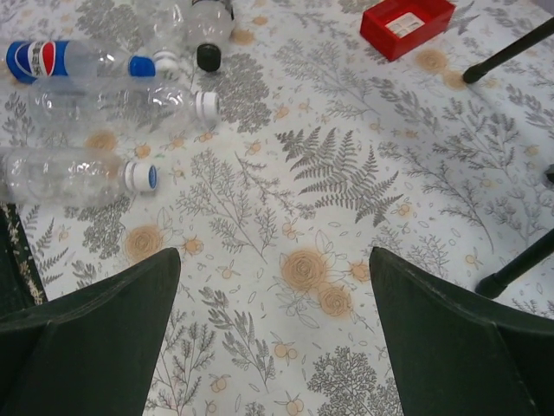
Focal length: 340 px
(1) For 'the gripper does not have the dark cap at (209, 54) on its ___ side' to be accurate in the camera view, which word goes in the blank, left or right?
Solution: right
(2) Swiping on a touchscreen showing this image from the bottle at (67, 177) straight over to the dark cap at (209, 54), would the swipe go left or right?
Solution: right
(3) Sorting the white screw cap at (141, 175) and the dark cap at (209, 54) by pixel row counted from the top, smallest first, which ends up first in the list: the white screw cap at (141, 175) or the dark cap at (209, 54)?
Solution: the dark cap
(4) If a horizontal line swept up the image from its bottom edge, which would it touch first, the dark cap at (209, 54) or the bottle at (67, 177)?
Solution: the bottle
